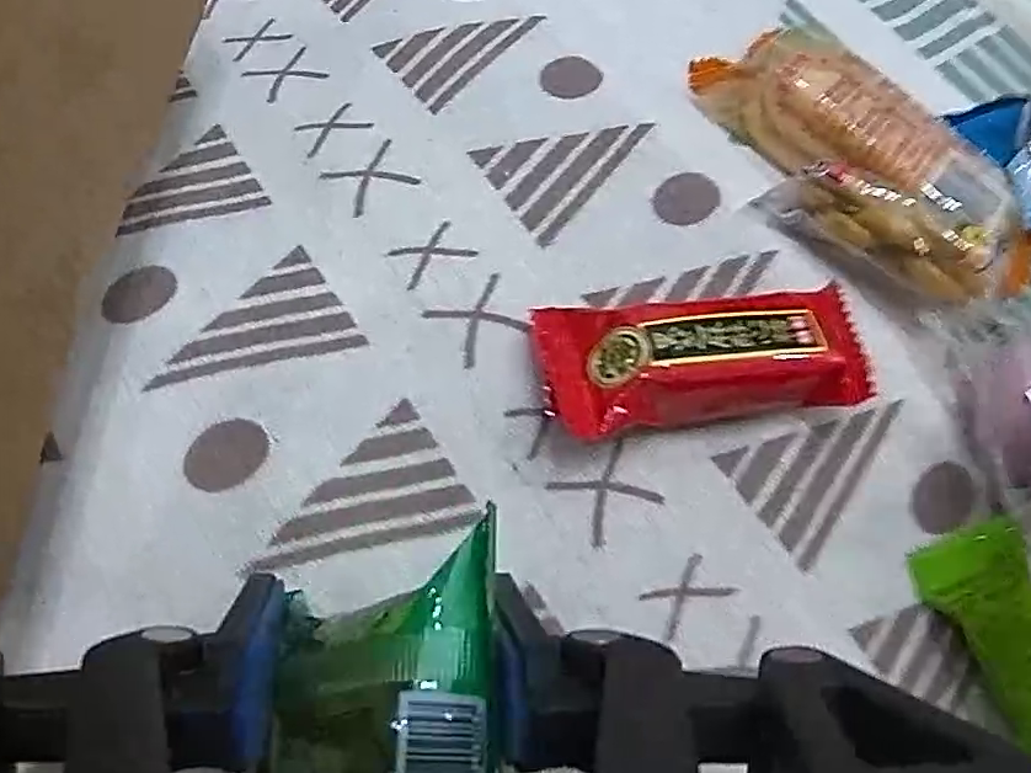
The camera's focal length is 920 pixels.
If the image is covered over from the bottom upward, is the green packet @ (382,731) hidden before the red snack bar?
Yes
If a push sent the green packet @ (382,731) sliding toward the red snack bar, which direction would it head from the camera's viewpoint, left or right?
Right
If this photo were flipped upside down, would the red snack bar appear above the green packet @ (382,731)?
No
Would the left-right distance between the green packet @ (382,731) and the red snack bar start shrinking if the green packet @ (382,731) rolled toward the right of the picture?
Yes
Suppose we store range-from-camera for the green packet @ (382,731) and the red snack bar. Which gets the maximum of the two ranges, the green packet @ (382,731) or the red snack bar?
The red snack bar
